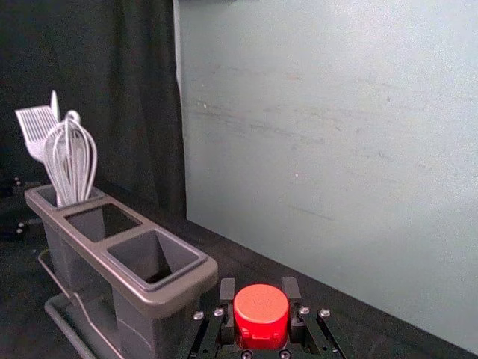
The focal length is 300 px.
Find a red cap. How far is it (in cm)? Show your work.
Position in the image: (261, 306)
Edge pixels: (234, 316), (287, 316)
Apparent size = 287 - 234 = 53 px
Physical size: about 2.3 cm
Distance from the camera = focal length * physical size / apparent size = 300 * 2.3 / 53 = 13.0 cm
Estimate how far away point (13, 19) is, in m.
0.649
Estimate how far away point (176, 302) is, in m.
0.182
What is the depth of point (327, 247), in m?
0.759
